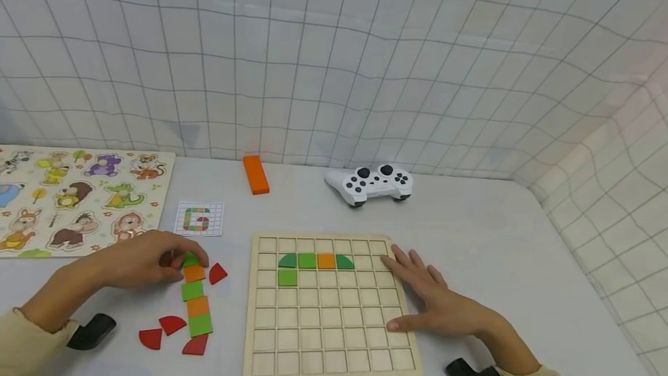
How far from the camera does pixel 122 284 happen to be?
1.194ft

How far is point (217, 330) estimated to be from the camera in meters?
0.426

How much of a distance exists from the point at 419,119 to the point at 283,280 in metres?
0.372

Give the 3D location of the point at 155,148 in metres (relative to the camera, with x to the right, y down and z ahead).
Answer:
(-0.313, -0.077, 0.588)

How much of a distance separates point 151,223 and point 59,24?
1.011 ft

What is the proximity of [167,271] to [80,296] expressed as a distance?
0.100m

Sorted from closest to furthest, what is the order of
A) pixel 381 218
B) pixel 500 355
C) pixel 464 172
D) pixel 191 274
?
pixel 500 355, pixel 191 274, pixel 381 218, pixel 464 172

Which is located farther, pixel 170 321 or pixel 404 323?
pixel 404 323

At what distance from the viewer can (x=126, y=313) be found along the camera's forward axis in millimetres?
414

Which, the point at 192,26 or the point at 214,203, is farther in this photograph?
the point at 214,203

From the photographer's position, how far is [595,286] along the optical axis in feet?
1.964

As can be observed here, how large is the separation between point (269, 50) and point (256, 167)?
0.735 ft

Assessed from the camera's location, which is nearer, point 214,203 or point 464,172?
point 214,203

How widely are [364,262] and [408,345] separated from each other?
0.135 metres

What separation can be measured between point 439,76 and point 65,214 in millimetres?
599

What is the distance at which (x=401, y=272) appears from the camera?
0.524 meters

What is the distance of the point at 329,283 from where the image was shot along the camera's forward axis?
499 mm

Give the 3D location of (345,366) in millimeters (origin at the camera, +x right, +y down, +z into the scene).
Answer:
(14, 243, 431)

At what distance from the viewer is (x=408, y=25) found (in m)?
0.462

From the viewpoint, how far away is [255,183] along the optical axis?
1.928 feet

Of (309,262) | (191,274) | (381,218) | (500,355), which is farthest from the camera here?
(381,218)

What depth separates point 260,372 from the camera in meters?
0.405

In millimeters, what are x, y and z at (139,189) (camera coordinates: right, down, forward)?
(-310, 2, 534)
